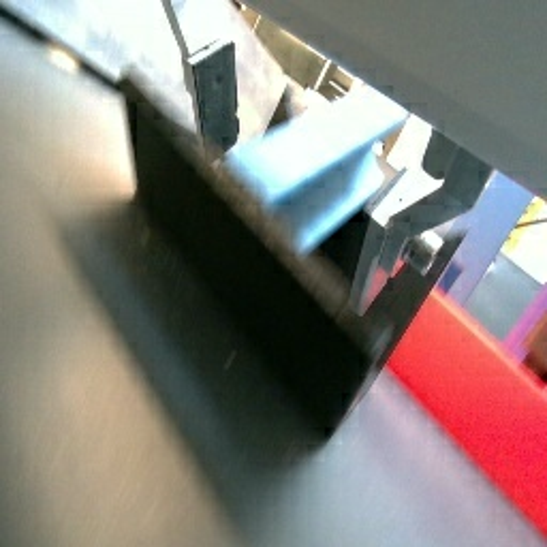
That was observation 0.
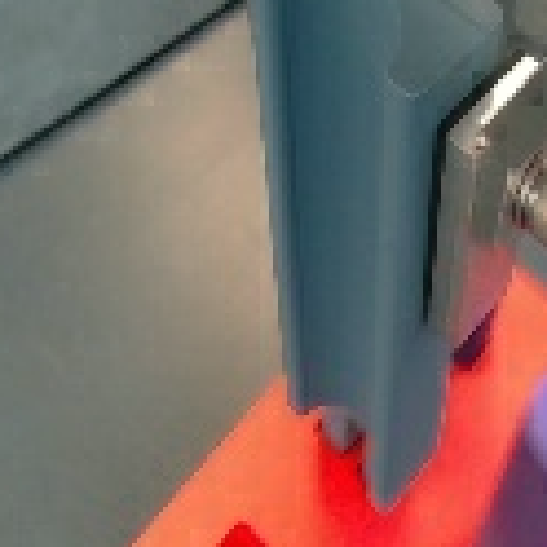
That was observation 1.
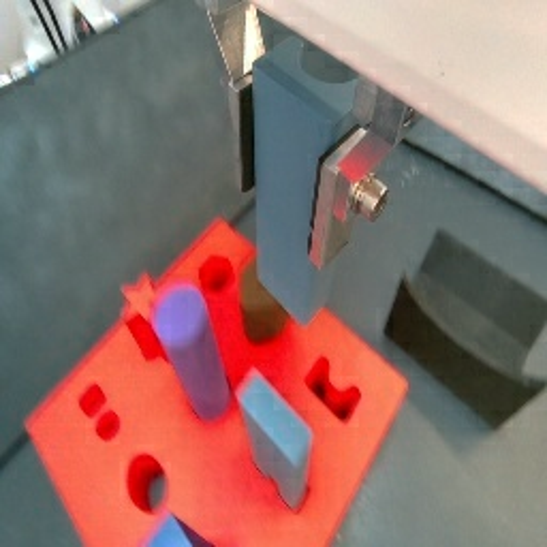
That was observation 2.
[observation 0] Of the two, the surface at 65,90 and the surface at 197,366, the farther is the surface at 65,90.
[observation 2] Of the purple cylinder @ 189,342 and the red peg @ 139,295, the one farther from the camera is the red peg.
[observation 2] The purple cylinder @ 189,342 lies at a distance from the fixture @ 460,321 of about 29.1 cm.
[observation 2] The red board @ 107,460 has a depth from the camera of 26.4 cm.
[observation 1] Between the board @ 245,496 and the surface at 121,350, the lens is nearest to the board @ 245,496.
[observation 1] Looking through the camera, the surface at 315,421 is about 31.3 cm away.
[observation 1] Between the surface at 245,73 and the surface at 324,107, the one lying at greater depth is the surface at 245,73.
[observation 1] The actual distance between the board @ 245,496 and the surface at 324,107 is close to 19.0 cm.
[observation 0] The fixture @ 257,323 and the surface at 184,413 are 4.1 cm apart.
